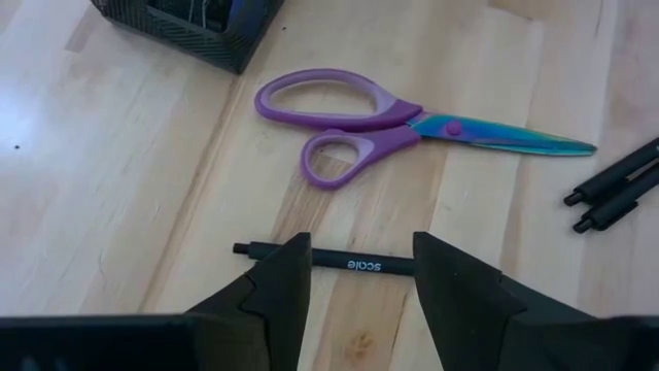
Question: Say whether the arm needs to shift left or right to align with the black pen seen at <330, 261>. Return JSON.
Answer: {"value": "left"}

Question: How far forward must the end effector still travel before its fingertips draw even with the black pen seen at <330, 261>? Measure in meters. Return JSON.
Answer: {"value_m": 0.078}

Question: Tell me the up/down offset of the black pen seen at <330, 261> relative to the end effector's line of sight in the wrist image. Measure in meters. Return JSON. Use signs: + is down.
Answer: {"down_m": 0.055}

